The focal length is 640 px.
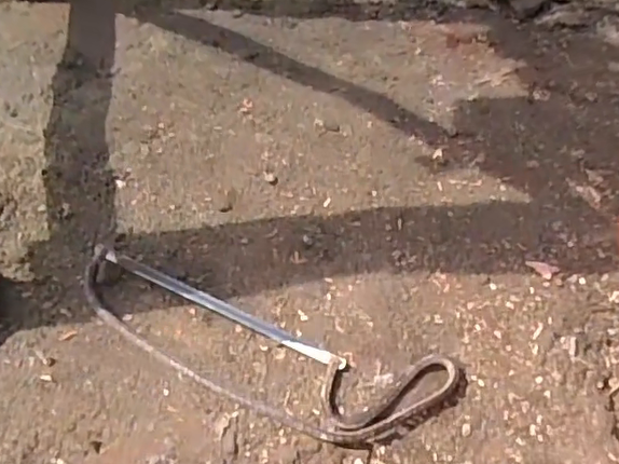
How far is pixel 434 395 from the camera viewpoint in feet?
2.166

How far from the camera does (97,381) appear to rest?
65.3cm

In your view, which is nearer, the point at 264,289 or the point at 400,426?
the point at 400,426

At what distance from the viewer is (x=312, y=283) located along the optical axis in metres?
0.739

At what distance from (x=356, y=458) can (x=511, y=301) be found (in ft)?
0.873

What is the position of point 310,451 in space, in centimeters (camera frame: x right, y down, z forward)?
(0.1, 21.7, 63.1)

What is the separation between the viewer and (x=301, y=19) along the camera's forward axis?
3.514ft

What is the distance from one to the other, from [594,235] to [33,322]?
0.692 m

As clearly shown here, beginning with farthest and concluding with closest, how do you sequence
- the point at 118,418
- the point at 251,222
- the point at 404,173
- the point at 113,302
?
1. the point at 404,173
2. the point at 251,222
3. the point at 113,302
4. the point at 118,418

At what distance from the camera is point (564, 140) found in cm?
94.8

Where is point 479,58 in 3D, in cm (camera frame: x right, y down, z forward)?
(27.9, -28.4, 104.6)

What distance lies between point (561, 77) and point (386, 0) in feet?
1.066

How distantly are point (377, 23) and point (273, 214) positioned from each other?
1.516 feet

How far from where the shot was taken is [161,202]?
2.599 feet

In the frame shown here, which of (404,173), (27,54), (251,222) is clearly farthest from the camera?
(27,54)

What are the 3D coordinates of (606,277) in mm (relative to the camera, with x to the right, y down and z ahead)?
(373, 57, 800)

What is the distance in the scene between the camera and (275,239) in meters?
0.772

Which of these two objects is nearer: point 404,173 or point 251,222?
point 251,222

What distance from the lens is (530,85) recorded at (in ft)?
3.326

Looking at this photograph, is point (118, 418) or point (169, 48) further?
point (169, 48)

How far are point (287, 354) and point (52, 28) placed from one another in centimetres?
67.7

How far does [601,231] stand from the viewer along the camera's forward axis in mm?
841

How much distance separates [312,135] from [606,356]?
47.0cm
